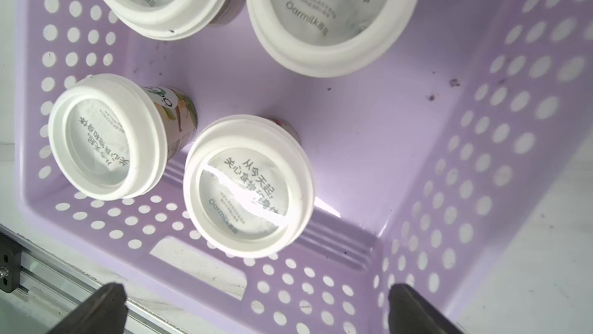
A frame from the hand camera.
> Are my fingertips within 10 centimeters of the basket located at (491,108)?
no
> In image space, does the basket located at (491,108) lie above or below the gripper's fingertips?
above
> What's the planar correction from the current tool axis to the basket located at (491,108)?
right 11.9 centimeters, then up 3.9 centimeters
